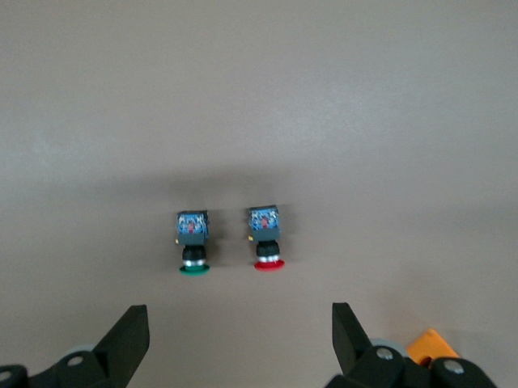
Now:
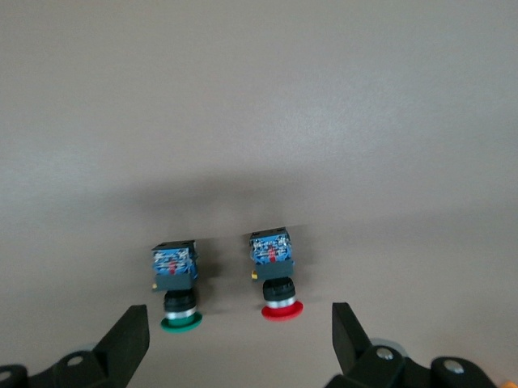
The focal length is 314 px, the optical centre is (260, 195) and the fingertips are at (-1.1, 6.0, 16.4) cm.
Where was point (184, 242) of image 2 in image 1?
[200, 211]
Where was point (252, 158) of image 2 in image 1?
[254, 152]
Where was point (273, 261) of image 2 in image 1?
[265, 228]
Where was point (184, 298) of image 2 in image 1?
[197, 251]
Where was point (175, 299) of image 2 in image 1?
[191, 251]
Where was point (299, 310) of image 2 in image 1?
[281, 266]
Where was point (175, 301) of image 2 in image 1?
[191, 252]
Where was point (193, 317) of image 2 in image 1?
[203, 266]
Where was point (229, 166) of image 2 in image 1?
[236, 157]
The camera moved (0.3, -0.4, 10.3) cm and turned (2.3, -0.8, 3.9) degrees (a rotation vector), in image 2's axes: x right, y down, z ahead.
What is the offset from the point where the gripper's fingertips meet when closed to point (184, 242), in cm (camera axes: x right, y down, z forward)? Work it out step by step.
Same point in image 1: (200, 211)
Lens distortion: small
With the camera's turn undone = (200, 211) rotated by (-2.3, 0.8, -3.9) degrees = (206, 228)
Parallax in x = 206 - 184 = 22 px
Pixels from centre = 206 - 260 = -54 px
Depth = (focal length · move right - pixels from centre · move ahead) / parallax = (314 · 0.3 - (-54) · 10.3) / 22 = (94.2 - (-556.2)) / 22 = 650.4 / 22 = 29.6 cm
Right of the camera = (x - centre x) · depth / focal length = (184 - 260) · 29.6 / 314 = -7.2 cm
Down from the camera = (y - centre y) · depth / focal length = (242 - 195) · 29.6 / 314 = 4.4 cm
Offset = (right, down, depth) - fingertips = (-7.2, 4.4, 29.6) - (-1.1, 6.0, 16.4) = (-6.1, -1.6, 13.2) cm
Between the fingers? no
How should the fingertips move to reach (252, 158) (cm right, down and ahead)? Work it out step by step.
Same point in image 1: (254, 152)
Lens distortion: small
With the camera's turn undone = (254, 152) rotated by (-2.3, 0.8, -3.9) degrees = (256, 165)
Parallax in y = 165 - 158 = 7 px, too small to triangulate
Depth ≈ 28.9 cm
Right of the camera = (x - centre x) · depth / focal length = (252 - 260) · 28.9 / 314 = -0.7 cm
Down from the camera = (y - centre y) · depth / focal length = (158 - 195) · 28.9 / 314 = -3.4 cm
Offset = (right, down, depth) - fingertips = (-0.7, -3.4, 28.9) - (-1.1, 6.0, 16.4) = (0.4, -9.4, 12.5) cm
Between the fingers? no
